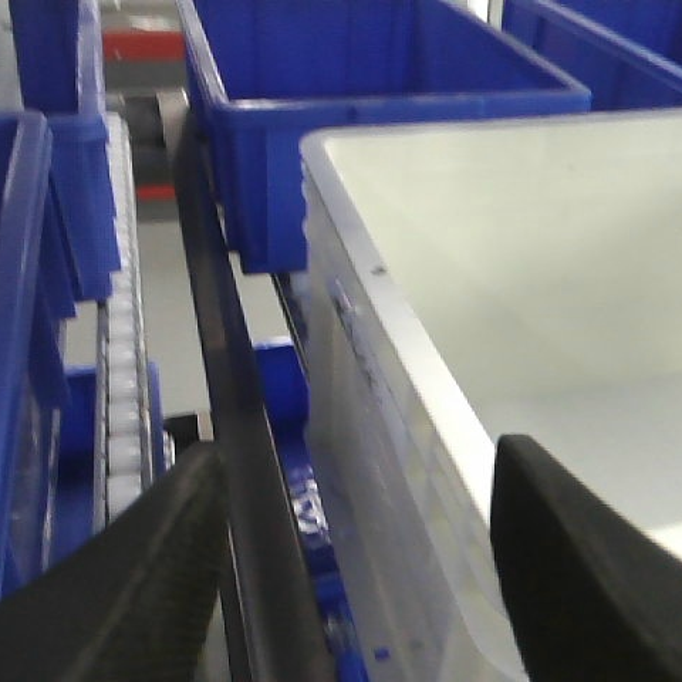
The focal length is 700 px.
[request] How far forward until the jaws are level with the dark divider rail located at column 230, row 426?
[reply] 31.6 cm
[request] Estimate how far the dark divider rail located at column 230, row 426 sits to the left or right of the gripper tips.
[reply] left by 8.3 cm
